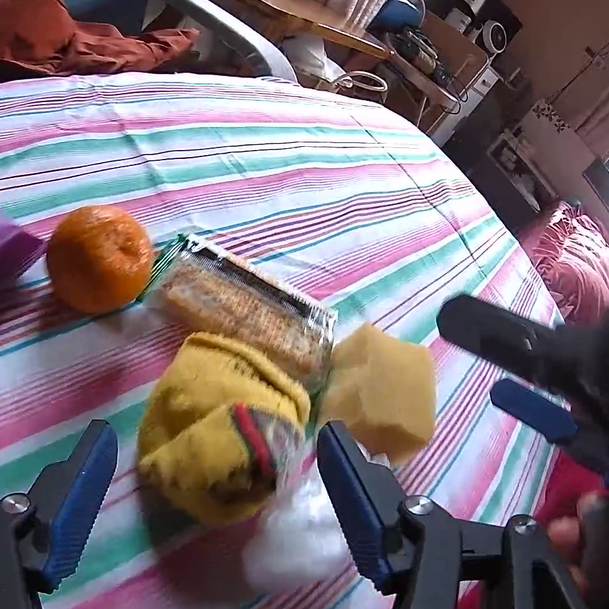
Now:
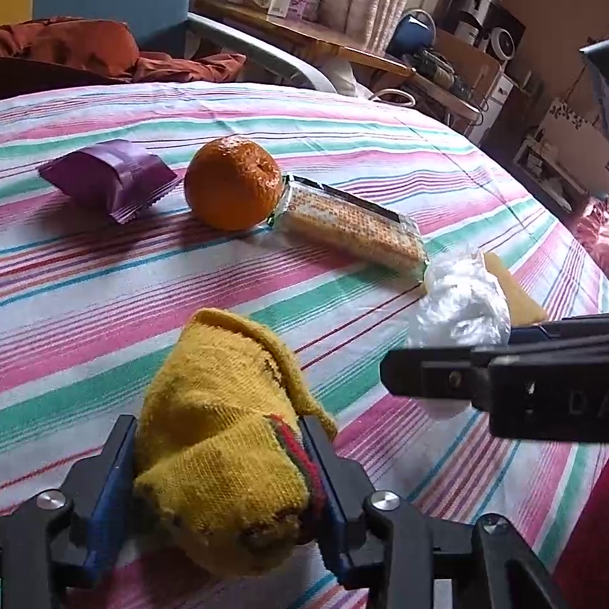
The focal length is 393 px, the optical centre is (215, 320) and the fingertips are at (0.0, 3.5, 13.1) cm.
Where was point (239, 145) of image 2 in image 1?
[99, 224]
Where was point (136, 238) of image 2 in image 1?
out of view
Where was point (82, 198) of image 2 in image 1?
out of view
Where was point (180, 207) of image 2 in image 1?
[46, 277]
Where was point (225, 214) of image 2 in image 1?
[86, 296]
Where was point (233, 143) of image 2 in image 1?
[92, 222]
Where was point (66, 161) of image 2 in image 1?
out of view
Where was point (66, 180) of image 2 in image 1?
out of view
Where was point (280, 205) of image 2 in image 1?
[157, 280]
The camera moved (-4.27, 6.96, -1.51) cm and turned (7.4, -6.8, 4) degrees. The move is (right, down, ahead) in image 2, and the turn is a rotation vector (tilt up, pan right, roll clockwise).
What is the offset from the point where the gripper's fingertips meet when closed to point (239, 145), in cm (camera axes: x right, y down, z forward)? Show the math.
In image 1: (99, 224)
Lens distortion: large, but it has little effect on this depth
With the camera's turn undone = (99, 224) rotated by (-7.4, 6.8, -4) degrees = (146, 285)
Disparity in y = 285 - 145 = 140 px
Pixels from centre = 285 - 320 = -35 px
Depth = (focal length · move down - pixels from centre · move ahead) / disparity = (393 · 6.96 - (-35) · (-1.51)) / 140 = (2735.28 - 52.85) / 140 = 2682.43 / 140 = 19.2 cm
Right of the camera ≈ 1.2 cm
Down from the camera ≈ -9.2 cm
Offset = (right, down, depth) - fingertips = (1.2, -9.2, 19.2) - (0.0, 3.5, 13.1) = (1.2, -12.7, 6.1) cm
Between the fingers? no
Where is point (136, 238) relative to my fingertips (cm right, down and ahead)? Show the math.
In image 1: out of view, so can't triangulate
Estimated depth ≈ 18.7 cm
Right of the camera ≈ -3.9 cm
Down from the camera ≈ -4.0 cm
Offset = (right, down, depth) - fingertips = (-3.9, -4.0, 18.7) - (0.0, 3.5, 13.1) = (-3.9, -7.5, 5.6) cm
Between the fingers? no
